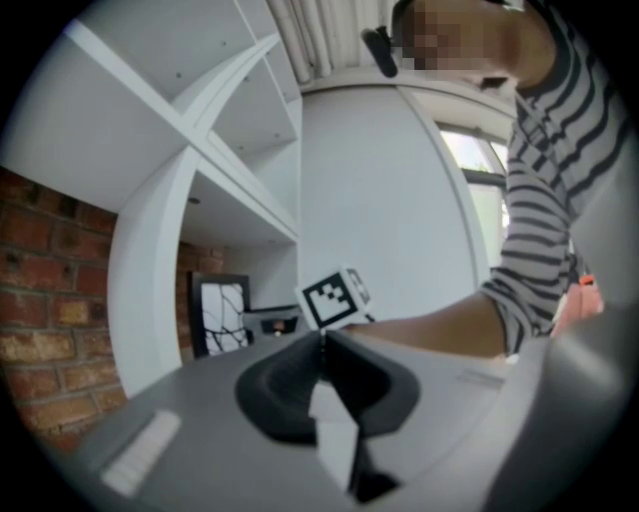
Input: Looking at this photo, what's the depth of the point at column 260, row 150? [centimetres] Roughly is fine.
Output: 42 cm.
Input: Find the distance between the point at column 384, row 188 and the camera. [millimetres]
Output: 698 mm.
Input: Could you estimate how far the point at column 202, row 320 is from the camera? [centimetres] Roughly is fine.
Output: 15 cm.
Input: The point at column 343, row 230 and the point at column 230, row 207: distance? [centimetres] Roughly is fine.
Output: 58 cm.
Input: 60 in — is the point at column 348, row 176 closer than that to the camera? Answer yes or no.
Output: Yes.
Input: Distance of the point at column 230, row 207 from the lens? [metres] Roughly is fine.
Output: 0.16 m.
